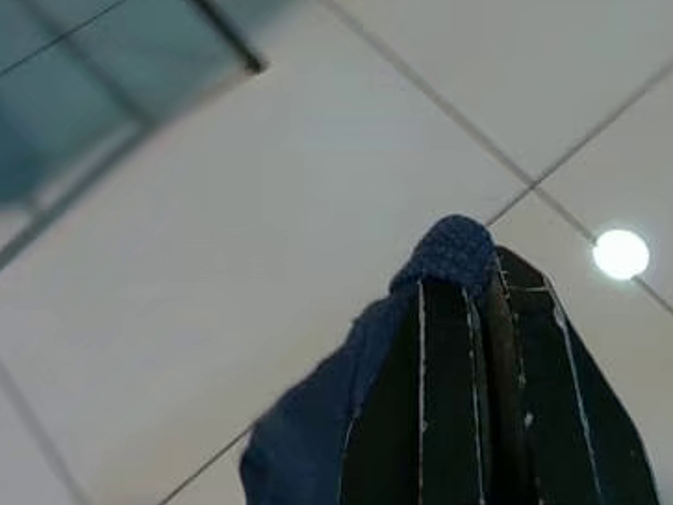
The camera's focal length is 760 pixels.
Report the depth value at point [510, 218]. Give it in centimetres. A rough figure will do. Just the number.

86

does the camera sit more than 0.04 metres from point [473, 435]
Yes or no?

yes

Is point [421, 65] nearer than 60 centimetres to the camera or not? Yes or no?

no

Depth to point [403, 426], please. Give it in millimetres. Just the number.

72

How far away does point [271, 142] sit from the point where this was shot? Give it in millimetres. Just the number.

914

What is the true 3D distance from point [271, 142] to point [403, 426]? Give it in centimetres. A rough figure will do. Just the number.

86

